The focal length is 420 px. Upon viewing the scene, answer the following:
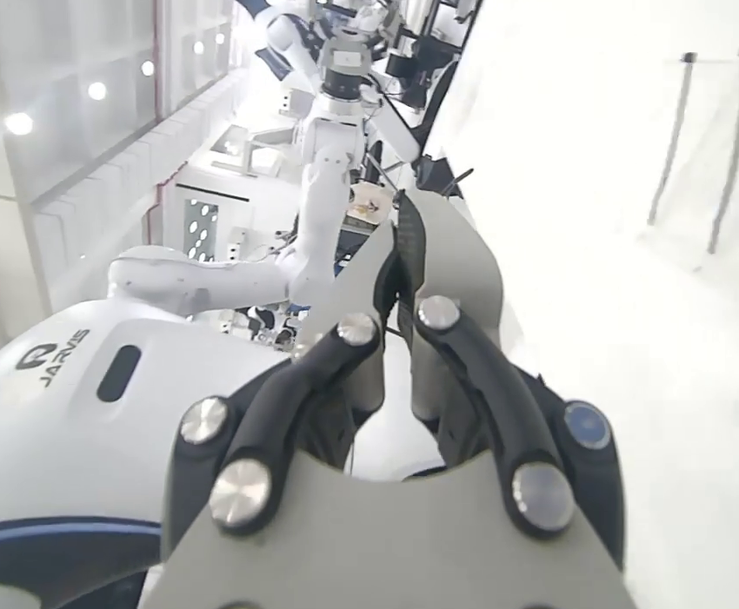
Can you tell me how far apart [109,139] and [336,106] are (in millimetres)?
5135

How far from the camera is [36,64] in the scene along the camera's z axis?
3.413 metres

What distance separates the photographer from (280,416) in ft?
0.240

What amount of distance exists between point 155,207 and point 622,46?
19.773ft

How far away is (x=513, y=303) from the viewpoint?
37.4cm

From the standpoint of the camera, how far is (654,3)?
0.230 meters

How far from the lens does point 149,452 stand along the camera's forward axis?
420 mm

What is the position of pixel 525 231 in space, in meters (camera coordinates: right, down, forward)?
(0.156, -0.072, 0.364)

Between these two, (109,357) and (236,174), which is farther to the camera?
(236,174)

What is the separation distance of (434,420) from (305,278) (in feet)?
2.270

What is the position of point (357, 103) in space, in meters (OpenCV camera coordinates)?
(-0.013, -0.312, 0.565)

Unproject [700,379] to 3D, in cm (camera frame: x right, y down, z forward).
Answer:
(16.8, 3.7, 19.3)

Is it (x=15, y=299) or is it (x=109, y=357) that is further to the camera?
(x=15, y=299)

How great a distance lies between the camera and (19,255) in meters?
3.694

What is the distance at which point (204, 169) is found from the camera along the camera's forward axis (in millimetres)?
5599

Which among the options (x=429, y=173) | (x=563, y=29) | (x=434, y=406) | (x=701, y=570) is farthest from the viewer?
(x=429, y=173)

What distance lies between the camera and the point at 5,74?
126.67 inches

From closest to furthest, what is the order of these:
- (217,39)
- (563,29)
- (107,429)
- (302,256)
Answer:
(563,29)
(107,429)
(302,256)
(217,39)

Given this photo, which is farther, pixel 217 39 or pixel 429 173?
pixel 217 39

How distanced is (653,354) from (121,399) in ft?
1.530

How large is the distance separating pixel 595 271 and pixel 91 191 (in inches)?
200.78

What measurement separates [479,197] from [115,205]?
5.161 meters

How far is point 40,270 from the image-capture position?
389.8 centimetres
